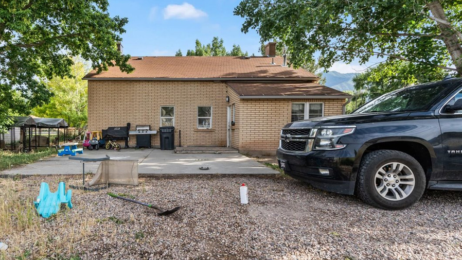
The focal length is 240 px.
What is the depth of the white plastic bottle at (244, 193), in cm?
371.7
